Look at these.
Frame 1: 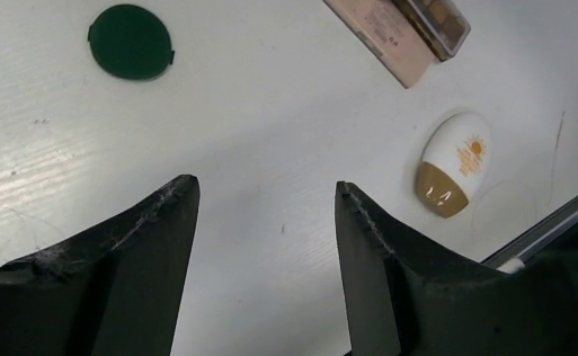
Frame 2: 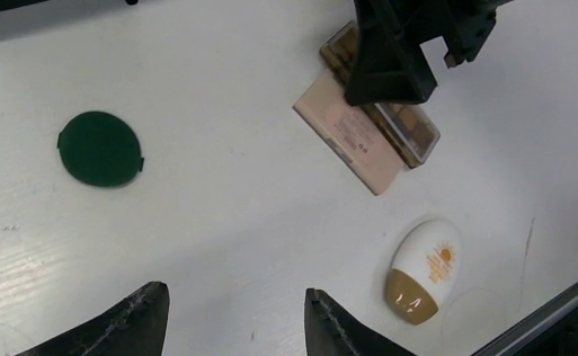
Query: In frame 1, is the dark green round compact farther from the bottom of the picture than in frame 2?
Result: yes
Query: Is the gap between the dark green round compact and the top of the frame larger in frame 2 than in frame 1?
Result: yes
